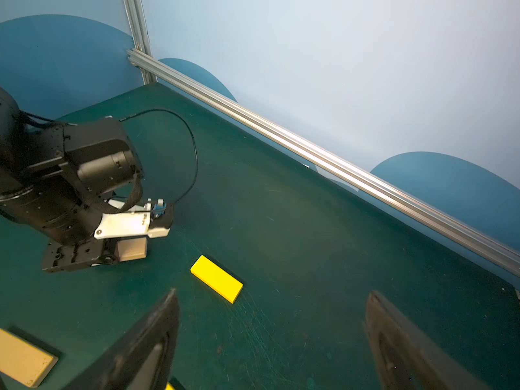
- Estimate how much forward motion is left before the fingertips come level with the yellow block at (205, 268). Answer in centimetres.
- 22.8 cm
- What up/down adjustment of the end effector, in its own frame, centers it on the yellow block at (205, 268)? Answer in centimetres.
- 21.0 cm down
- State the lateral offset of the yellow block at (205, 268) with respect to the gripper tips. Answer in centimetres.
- 11.6 cm left
